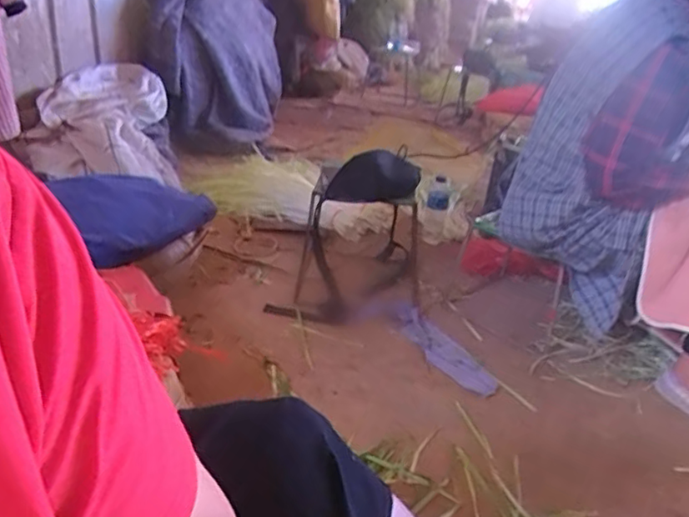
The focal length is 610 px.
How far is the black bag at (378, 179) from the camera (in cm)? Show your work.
Endpoints: (332, 177), (421, 177)
True size: about 20.7 cm
Apparent size = 421 - 332 = 89 px
Depth = focal length * true size / apparent size = 610 * 20.7 / 89 = 141.9 cm
